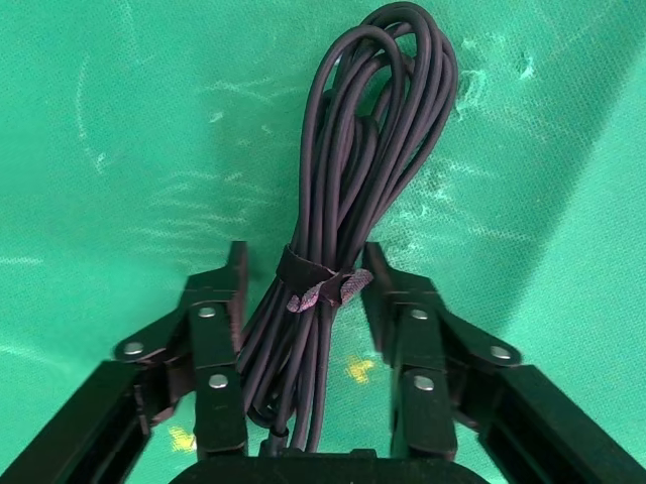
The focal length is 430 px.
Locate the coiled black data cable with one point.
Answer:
[358, 170]

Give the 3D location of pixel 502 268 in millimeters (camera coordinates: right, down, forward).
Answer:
(70, 11, 182)

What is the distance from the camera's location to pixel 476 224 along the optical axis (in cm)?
17.7

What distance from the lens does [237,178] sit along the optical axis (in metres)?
0.165

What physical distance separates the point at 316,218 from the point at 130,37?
95 mm

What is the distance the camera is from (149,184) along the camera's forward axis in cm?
16.4

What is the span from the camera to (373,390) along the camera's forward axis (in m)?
0.186

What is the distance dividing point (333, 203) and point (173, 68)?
0.079 metres

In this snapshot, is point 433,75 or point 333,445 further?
point 333,445

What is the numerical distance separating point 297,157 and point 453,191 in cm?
6.1

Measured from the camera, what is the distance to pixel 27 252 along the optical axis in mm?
169

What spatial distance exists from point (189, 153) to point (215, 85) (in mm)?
27

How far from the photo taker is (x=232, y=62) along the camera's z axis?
0.155 metres

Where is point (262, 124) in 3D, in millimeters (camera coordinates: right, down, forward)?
(-23, -44, 160)

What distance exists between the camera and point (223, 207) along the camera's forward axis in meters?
0.167

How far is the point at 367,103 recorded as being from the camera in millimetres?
152
